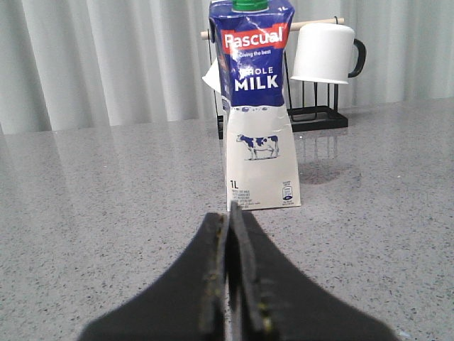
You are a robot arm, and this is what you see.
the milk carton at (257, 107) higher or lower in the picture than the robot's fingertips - Higher.
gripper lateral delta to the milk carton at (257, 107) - 29 mm to the right.
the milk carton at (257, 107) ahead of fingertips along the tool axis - 203 mm.
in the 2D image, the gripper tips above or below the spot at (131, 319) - Above.
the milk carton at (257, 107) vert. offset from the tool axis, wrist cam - 5 mm up.
